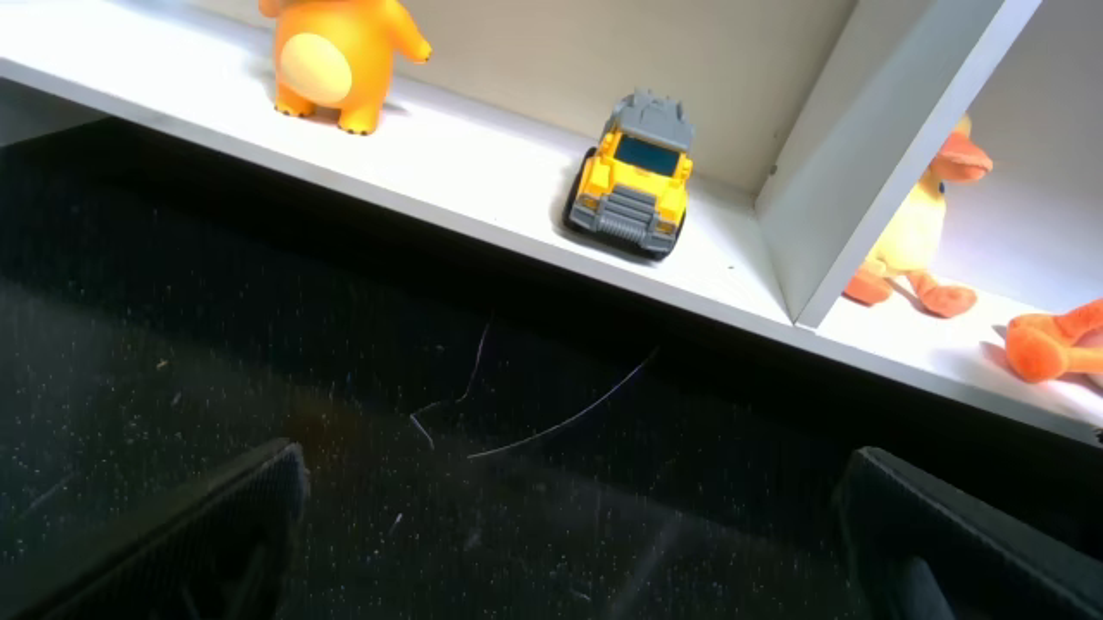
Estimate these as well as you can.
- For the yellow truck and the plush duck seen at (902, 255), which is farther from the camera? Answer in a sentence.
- For the yellow truck versus the plush duck seen at (902, 255), the deeper object is the plush duck.
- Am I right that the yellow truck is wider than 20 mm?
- yes
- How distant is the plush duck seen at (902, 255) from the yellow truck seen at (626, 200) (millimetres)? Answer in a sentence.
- The distance of the yellow truck seen at (626, 200) from the plush duck seen at (902, 255) is about 201 mm.
